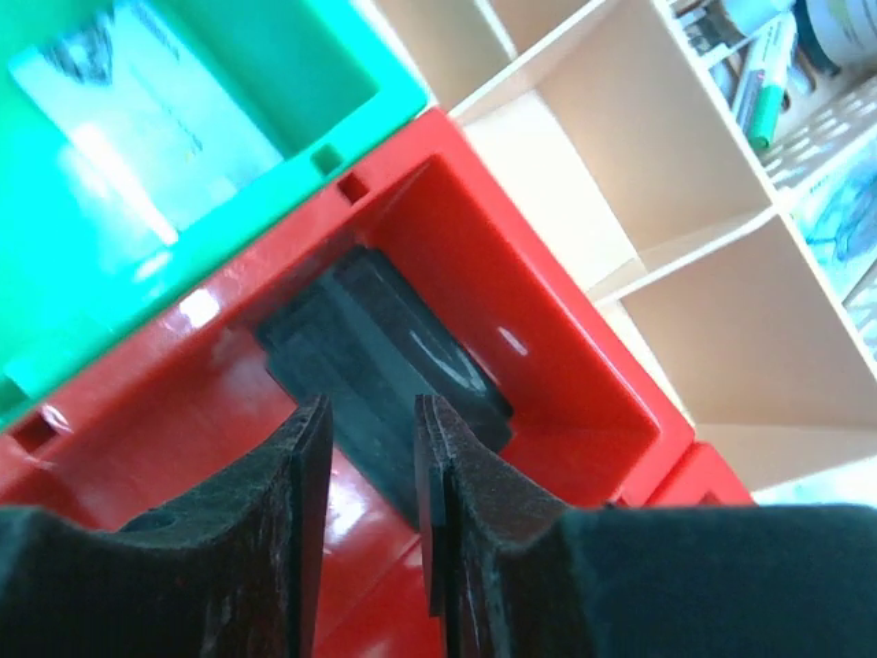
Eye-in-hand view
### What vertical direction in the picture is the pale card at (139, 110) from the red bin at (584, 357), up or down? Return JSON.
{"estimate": "up"}

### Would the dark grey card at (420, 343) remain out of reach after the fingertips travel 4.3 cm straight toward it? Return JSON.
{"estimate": true}

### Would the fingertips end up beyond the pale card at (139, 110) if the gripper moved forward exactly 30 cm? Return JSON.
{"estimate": true}

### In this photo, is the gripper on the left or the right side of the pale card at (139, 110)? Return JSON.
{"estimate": "right"}

